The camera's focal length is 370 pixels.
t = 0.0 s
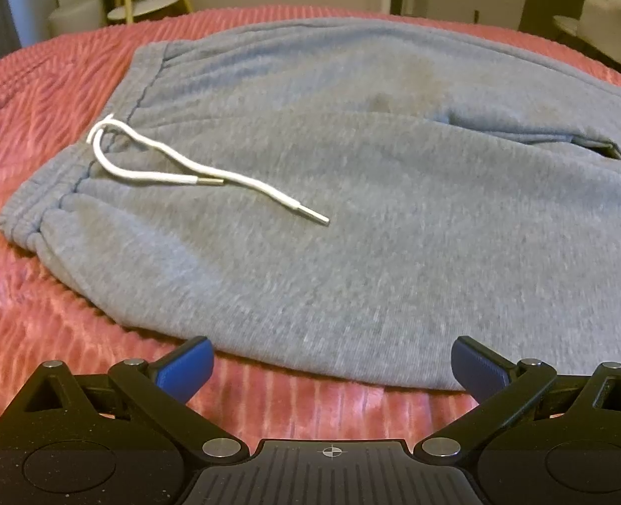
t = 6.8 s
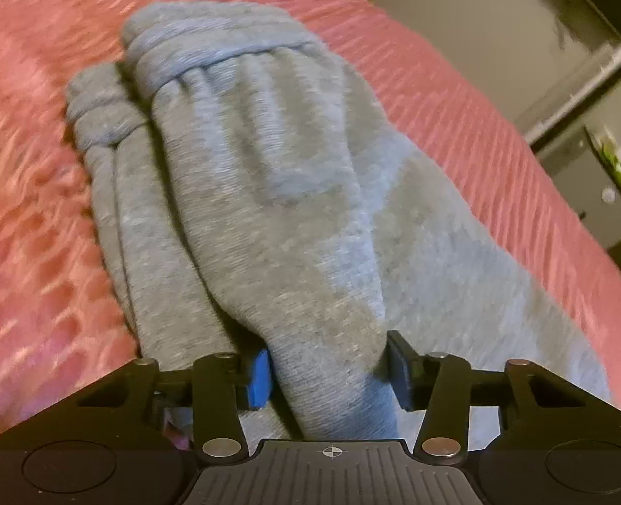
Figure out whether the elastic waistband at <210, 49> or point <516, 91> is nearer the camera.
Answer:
The elastic waistband at <210, 49> sits closer.
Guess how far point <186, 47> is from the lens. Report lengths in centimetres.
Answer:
Maybe 15 centimeters.
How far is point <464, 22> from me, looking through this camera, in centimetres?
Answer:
Roughly 148 centimeters.
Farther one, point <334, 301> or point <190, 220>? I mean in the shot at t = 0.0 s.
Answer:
It's point <190, 220>.
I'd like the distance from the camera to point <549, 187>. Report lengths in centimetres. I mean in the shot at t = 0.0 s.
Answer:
25 centimeters or so.
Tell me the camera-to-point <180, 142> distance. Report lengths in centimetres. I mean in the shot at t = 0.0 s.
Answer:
About 30 centimeters from the camera.
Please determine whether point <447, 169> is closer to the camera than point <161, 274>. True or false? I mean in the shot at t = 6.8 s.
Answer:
false
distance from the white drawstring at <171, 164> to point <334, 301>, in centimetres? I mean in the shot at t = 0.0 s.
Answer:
Just about 18 centimeters.
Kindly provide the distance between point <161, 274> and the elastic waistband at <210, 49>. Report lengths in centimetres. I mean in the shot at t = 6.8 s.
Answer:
I get 11 centimeters.
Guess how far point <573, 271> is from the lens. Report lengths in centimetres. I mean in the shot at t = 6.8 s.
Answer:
I'd say 39 centimeters.
